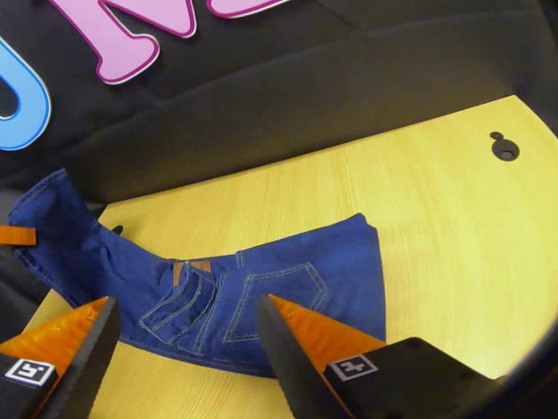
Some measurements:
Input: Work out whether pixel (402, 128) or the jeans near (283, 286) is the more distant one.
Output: pixel (402, 128)
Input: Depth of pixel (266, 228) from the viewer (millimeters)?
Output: roughly 457 mm
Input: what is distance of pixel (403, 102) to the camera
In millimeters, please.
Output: roughly 420 mm
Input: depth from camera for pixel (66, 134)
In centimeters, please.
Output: roughly 42.2 cm
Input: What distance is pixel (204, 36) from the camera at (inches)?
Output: roughly 12.3 in
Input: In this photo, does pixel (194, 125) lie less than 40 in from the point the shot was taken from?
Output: yep
